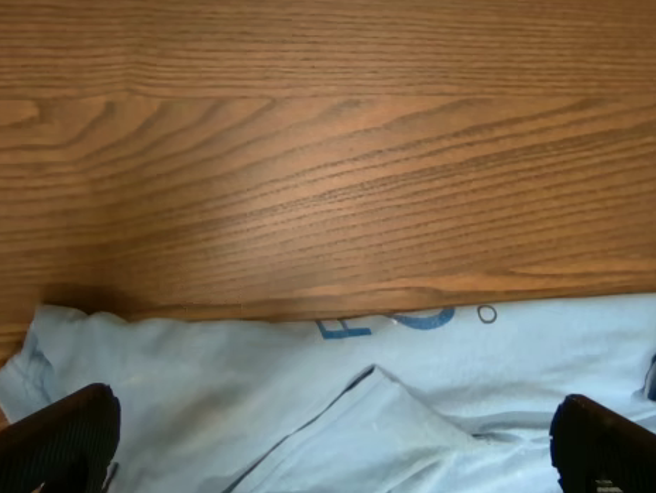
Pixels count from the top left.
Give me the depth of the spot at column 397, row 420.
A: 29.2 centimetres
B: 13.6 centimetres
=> A
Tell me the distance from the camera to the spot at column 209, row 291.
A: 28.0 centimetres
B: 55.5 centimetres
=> A
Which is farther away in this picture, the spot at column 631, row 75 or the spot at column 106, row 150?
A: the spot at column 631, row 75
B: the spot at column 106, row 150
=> A
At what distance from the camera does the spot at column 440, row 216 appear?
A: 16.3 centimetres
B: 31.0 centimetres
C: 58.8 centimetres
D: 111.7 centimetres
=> B
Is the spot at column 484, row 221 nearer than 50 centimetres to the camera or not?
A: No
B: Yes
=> B
